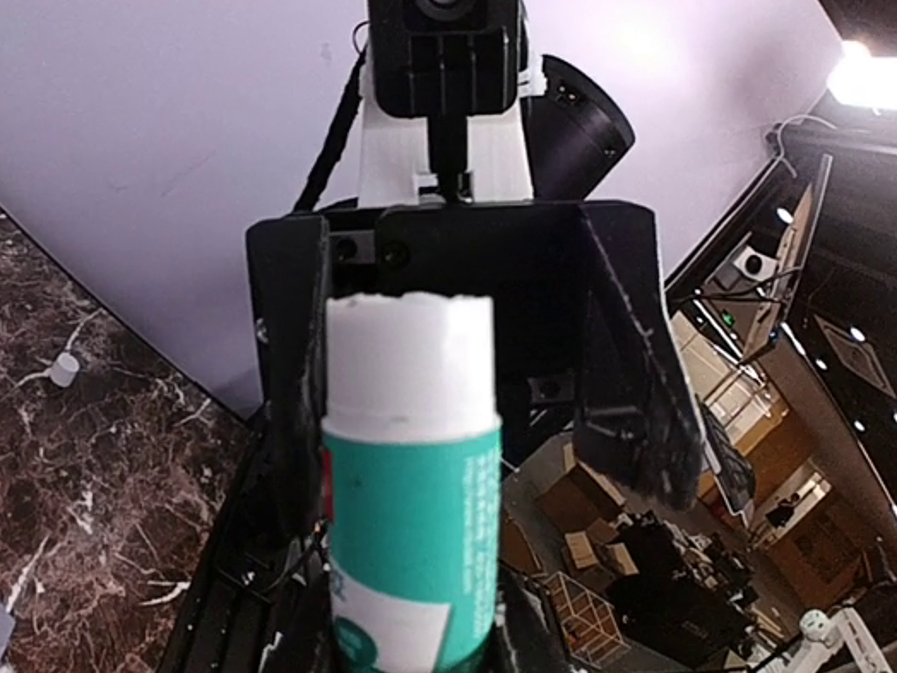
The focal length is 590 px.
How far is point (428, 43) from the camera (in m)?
0.14
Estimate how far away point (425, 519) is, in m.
0.07
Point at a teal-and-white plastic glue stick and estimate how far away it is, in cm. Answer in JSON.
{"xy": [411, 427], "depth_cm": 6.6}
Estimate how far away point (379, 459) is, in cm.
6.6
